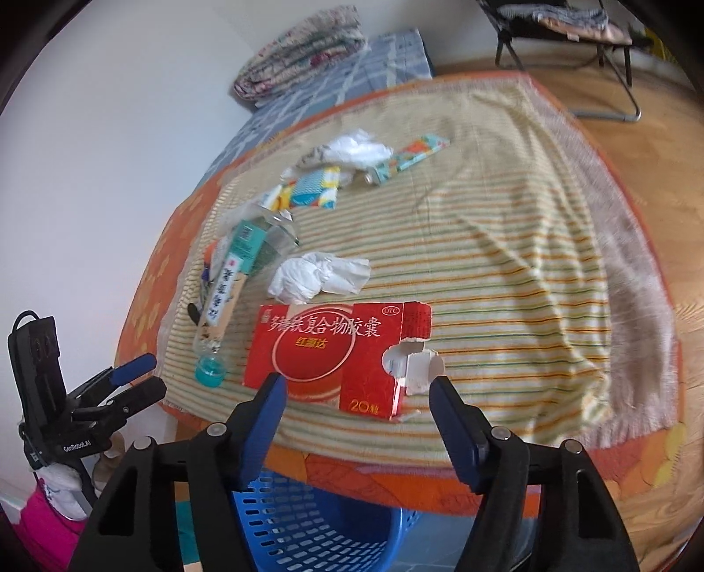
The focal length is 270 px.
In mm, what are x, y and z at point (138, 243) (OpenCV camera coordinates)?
(-792, -231, 743)

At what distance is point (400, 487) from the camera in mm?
152

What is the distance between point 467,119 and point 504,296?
243mm

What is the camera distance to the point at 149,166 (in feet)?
2.432

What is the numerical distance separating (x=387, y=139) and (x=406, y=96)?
0.139 meters

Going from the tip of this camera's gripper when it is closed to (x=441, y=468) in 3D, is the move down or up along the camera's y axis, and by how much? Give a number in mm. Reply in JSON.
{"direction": "down", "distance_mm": 68}

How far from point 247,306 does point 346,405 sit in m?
0.175

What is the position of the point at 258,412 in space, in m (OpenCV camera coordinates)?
(-0.033, 0.036, 0.084)

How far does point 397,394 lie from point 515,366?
0.078m

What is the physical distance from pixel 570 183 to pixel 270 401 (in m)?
0.286

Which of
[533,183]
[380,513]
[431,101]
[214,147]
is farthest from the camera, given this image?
[214,147]

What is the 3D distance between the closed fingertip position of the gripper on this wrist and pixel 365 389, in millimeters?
40

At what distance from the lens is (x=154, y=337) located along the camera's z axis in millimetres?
435

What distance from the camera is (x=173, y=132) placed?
0.804m

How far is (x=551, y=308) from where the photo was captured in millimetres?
141

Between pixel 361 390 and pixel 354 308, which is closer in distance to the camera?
pixel 361 390

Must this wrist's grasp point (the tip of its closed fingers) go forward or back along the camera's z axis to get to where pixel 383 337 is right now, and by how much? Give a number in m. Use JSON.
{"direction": "forward", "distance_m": 0.041}

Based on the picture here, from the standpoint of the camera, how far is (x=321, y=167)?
26.6cm

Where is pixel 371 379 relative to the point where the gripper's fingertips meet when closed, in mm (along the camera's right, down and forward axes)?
(10, 9, 36)

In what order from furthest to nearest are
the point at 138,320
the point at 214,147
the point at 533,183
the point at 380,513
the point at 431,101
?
the point at 214,147 > the point at 138,320 > the point at 380,513 > the point at 431,101 > the point at 533,183

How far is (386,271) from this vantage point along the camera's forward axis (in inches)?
8.67

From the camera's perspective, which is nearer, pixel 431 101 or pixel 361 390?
pixel 361 390

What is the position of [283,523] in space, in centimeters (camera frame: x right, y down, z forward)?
(-10.7, 32.8, 30.0)

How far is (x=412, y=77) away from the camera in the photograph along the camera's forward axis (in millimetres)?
436

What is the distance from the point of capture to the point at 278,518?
1.001ft

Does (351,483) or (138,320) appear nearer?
(351,483)

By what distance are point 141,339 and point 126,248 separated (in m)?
0.466
